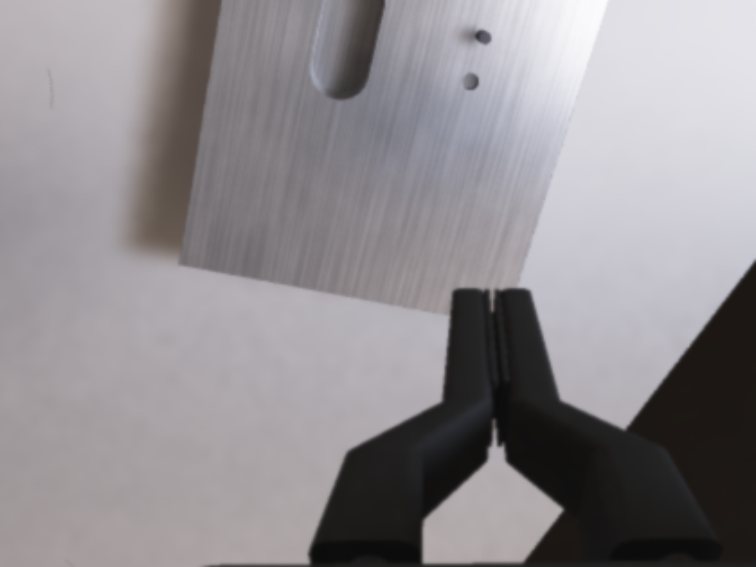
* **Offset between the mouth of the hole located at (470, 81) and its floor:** 0.5 centimetres
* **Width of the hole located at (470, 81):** 0.7 centimetres
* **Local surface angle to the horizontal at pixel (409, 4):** 0°
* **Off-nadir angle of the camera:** 24°
